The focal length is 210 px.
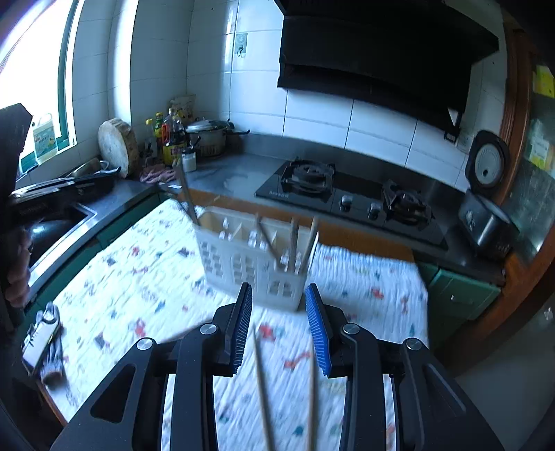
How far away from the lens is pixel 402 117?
0.77 metres

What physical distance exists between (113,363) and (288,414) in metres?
0.29

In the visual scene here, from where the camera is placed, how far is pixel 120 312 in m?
0.31

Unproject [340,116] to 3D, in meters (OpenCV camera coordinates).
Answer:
(0.309, -0.579, 0.888)

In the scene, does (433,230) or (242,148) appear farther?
(242,148)

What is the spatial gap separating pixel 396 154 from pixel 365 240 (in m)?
0.63

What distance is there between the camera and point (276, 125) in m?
1.02

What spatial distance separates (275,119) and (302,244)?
0.91m

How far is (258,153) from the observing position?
1.11 meters

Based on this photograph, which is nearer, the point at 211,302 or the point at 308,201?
the point at 211,302

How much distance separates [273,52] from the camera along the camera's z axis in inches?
30.43

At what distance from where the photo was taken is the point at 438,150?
77.7 centimetres

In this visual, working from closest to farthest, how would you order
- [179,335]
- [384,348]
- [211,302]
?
[384,348] < [179,335] < [211,302]

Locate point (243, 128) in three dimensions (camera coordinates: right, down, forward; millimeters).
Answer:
(-187, -606, 1082)

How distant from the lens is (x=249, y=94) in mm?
952

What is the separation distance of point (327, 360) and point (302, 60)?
1040 millimetres

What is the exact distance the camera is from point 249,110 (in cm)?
100.6

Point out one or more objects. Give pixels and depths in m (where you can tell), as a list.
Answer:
- patterned cloth (138, 277): 0.391 m
- pot (208, 138): 0.954 m
- round chopping board (116, 142): 0.665 m
- gas hob (346, 201): 0.717 m
- white slotted utensil caddy (249, 260): 0.310 m
- sink (59, 222)
